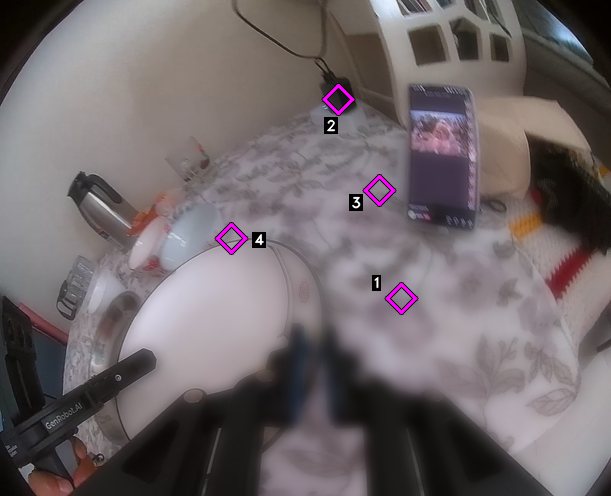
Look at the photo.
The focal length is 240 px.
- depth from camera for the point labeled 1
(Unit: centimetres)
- Approx. 19.4 cm.
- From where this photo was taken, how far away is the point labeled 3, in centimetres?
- Approx. 26.3 cm.
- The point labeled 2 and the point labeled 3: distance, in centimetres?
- Approx. 20.6 cm.
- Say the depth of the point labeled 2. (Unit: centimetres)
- Approx. 32.1 cm.
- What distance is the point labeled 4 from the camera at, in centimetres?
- Approx. 32.7 cm.
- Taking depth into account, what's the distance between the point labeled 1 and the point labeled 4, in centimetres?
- Approx. 24.5 cm.
